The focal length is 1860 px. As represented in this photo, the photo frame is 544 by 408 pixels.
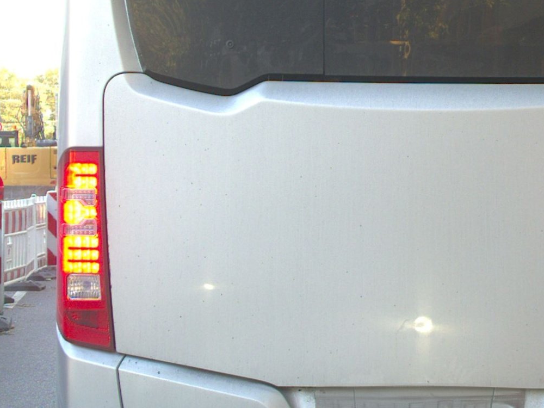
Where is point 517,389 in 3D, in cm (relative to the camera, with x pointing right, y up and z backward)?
(82, -62, -622)

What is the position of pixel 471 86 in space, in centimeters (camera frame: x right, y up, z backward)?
(67, 39, -621)

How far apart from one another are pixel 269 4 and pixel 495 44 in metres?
0.77

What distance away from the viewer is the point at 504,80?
243 inches

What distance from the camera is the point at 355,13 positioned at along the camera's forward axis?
6189mm

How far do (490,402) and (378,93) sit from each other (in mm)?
1101

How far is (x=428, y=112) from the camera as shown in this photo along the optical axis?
20.2 ft

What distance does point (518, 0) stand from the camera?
6.16 metres

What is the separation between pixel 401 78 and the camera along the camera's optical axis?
6184 mm

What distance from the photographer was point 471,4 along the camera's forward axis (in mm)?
6183

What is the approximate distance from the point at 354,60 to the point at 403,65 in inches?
6.4

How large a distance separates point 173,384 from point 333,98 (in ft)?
3.57

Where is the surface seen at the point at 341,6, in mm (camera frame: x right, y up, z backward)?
(231, 651, -6196)

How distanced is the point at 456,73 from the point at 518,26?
27cm

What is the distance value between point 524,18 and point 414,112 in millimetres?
491

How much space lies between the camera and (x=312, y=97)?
660 cm

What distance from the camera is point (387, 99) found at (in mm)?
6216

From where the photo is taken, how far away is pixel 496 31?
6.12 m
